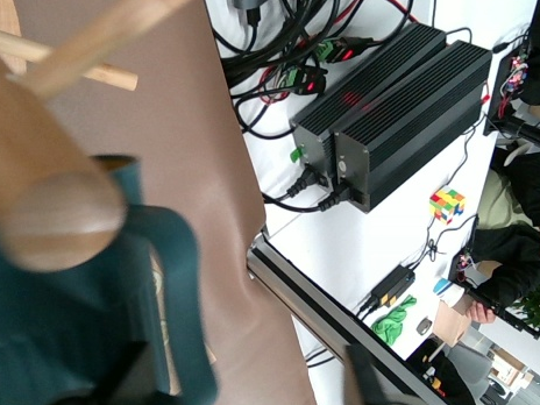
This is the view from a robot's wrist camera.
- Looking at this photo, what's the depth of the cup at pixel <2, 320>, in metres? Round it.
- 0.13m
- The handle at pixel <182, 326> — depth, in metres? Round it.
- 0.14m
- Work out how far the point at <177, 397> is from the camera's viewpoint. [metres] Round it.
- 0.15m
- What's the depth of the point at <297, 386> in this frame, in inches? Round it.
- 41in
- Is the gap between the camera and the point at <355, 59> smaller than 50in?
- yes
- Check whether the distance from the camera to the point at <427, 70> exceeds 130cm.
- no
